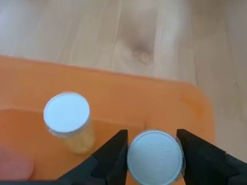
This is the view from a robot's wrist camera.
- Say whether the held bottle near (154, 159) is less than 0.4 inches from the pincer tips. (yes/no)
= no
